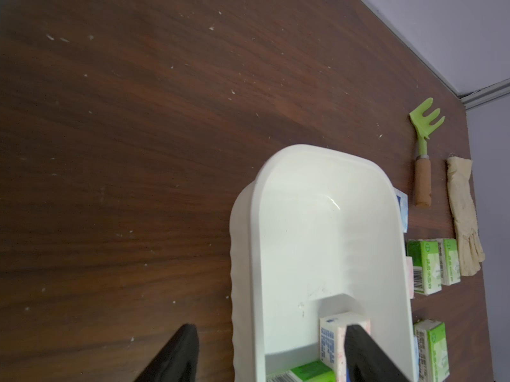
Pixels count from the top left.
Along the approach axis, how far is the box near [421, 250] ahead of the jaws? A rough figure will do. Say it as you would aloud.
nineteen centimetres

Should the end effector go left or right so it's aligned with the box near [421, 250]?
right

